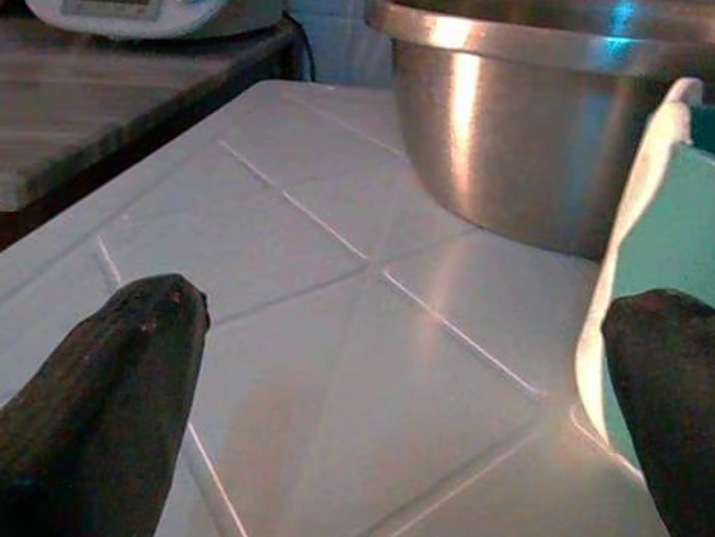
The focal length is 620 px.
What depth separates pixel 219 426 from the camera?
6.60 inches

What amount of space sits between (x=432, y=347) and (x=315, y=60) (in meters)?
0.76

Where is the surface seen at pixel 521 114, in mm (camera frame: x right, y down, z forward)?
(66, -62, 252)

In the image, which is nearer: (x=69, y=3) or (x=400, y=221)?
(x=400, y=221)

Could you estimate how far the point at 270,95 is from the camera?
21.16 inches

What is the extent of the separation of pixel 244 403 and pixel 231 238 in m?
0.11

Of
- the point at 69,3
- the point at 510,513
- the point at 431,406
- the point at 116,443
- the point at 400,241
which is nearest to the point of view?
the point at 116,443

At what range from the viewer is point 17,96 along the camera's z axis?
0.46 m

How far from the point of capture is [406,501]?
5.89 inches

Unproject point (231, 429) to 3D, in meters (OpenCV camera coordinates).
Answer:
(-0.035, 0.044, 0.167)

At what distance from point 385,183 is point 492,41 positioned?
0.408ft

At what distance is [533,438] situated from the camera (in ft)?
0.57

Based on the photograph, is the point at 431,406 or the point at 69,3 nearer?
the point at 431,406

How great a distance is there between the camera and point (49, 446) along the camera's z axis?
0.191 ft

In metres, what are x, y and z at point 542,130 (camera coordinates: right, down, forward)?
(0.075, -0.056, 0.252)

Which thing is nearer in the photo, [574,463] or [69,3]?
[574,463]

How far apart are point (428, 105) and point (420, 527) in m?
0.20

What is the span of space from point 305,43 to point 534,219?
2.242 feet

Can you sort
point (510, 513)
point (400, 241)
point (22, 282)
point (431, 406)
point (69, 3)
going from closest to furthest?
point (510, 513) → point (431, 406) → point (22, 282) → point (400, 241) → point (69, 3)

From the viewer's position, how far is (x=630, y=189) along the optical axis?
159 mm

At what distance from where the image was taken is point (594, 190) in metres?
0.26

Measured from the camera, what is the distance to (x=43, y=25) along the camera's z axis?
770 millimetres
